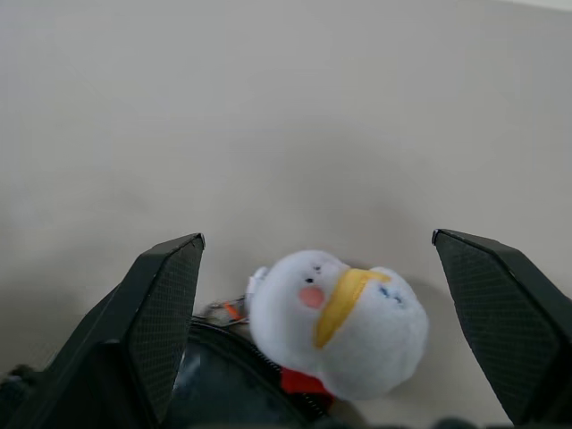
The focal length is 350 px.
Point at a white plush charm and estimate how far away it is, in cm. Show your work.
Pixel: (349, 326)
Endpoints: (246, 302), (423, 349)
Apparent span = sqrt((423 - 246)^2 + (349 - 302)^2) = 183 px
Physical span ≈ 7.2 cm
Depth = focal length * physical span / apparent span = 350 * 7.2 / 183 = 13.8 cm
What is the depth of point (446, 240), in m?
0.106
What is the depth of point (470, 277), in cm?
8.6
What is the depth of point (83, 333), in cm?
6.0
